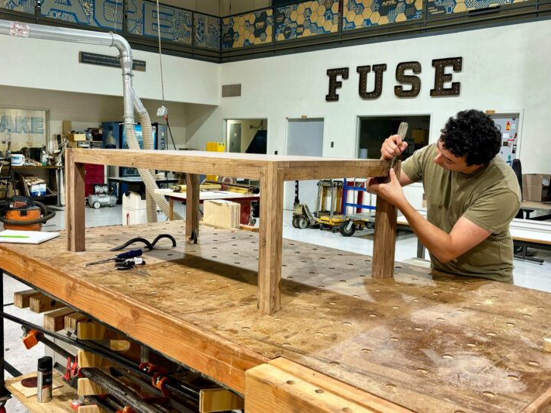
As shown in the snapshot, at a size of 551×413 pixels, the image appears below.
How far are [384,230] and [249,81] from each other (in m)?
9.78

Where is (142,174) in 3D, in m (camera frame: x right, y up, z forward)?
(-0.98, 0.23, 3.63)

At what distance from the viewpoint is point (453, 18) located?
7900 millimetres

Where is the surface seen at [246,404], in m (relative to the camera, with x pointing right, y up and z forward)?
(-0.05, -0.38, 0.94)

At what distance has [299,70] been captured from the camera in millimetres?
9987

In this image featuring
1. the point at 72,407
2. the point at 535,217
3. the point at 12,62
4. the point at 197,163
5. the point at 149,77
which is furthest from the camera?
the point at 149,77

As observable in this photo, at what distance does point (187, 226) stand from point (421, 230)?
44.1 inches

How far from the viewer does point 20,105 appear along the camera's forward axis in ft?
33.0

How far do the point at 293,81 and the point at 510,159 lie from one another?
4.58 m

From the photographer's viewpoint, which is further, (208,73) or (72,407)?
(208,73)

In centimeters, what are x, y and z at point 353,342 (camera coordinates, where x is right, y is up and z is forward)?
(17, -30, 108)

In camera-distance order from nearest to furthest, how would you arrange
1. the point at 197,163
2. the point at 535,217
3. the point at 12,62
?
the point at 197,163, the point at 535,217, the point at 12,62

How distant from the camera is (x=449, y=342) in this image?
43.3 inches

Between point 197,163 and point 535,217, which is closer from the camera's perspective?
point 197,163

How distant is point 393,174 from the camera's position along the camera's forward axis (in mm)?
1606

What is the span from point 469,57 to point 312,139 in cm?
343

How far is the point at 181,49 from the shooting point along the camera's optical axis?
10908 millimetres

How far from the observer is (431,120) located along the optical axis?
26.6 feet

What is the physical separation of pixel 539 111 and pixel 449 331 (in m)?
6.89

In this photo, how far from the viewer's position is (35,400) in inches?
81.8

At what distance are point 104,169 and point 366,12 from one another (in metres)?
6.26

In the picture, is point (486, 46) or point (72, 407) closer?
point (72, 407)

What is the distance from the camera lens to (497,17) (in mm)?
7414
